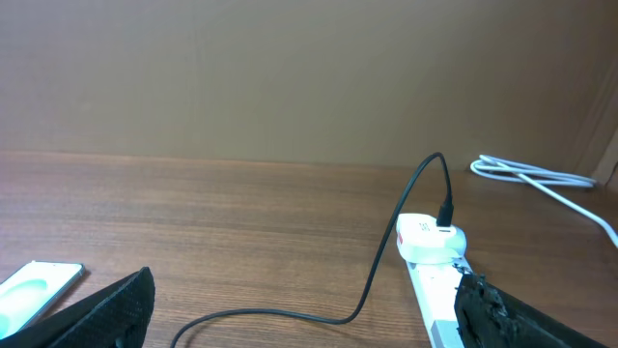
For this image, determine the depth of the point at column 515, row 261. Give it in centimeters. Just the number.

38.7

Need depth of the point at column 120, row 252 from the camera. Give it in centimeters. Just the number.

38.2

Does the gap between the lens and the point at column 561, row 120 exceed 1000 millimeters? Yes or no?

no

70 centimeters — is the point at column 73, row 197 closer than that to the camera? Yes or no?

yes

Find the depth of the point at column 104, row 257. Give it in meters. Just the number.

0.374

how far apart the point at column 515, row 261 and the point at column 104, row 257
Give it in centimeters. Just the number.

50.4

